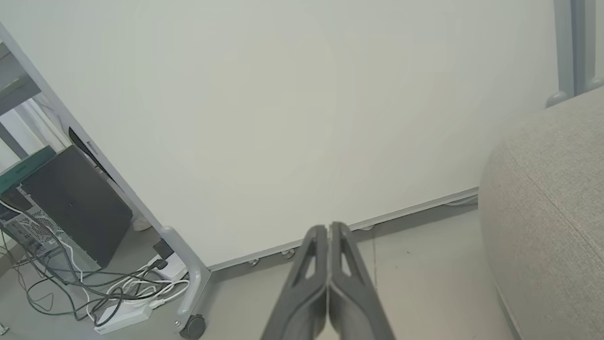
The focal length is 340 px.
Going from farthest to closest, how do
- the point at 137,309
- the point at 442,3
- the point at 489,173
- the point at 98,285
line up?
the point at 98,285 → the point at 137,309 → the point at 442,3 → the point at 489,173

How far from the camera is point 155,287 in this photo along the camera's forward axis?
1103 mm

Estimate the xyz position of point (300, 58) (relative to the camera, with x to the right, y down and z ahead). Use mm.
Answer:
(-1, -210, 657)

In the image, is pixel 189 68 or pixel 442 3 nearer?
pixel 442 3

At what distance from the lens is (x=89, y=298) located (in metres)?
1.249

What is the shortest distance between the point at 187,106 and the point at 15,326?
1376 mm

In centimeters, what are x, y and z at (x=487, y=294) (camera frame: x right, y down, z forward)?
(34.9, 23.3, 58.3)

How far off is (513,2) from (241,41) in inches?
19.13

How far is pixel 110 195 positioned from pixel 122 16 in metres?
1.406

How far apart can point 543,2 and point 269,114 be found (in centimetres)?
53.5

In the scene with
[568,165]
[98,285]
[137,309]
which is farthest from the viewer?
[98,285]

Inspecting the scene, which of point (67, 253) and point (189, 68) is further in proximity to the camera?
point (67, 253)

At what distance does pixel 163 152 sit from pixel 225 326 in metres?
0.449

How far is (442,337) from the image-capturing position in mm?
549

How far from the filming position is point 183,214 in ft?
2.820

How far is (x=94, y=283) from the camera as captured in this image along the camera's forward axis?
4.400 feet

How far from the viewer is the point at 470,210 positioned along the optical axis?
790 mm

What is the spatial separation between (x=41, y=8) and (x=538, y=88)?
95.3 centimetres

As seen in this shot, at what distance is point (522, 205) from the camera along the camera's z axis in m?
0.324

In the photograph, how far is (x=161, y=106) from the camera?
28.74 inches

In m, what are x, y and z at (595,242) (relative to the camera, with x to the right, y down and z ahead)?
(0.223, 0.054, 0.230)

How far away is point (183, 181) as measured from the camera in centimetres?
81.3

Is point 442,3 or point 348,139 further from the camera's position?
point 348,139
